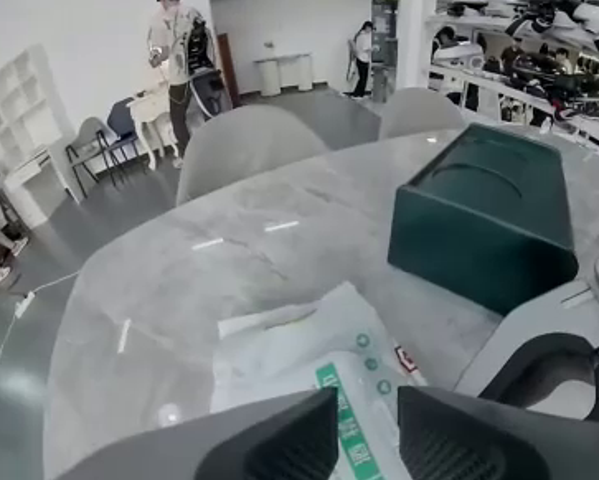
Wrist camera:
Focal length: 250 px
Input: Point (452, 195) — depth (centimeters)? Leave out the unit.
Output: 17
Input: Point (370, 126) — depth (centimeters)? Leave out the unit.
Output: 297
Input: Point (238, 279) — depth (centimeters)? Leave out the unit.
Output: 25
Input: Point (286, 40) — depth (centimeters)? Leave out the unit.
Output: 443
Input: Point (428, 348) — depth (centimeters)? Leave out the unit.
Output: 16
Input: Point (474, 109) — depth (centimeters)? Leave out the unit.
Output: 233
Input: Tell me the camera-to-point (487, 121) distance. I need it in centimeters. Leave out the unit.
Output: 180
